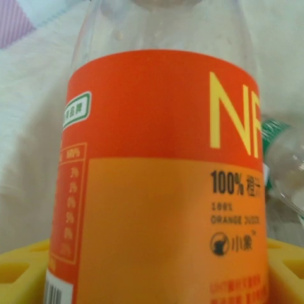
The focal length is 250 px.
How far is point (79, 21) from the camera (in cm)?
53.6
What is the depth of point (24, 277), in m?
0.06
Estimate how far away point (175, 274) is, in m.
0.05
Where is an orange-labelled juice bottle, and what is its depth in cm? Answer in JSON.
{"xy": [159, 177], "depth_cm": 5.3}
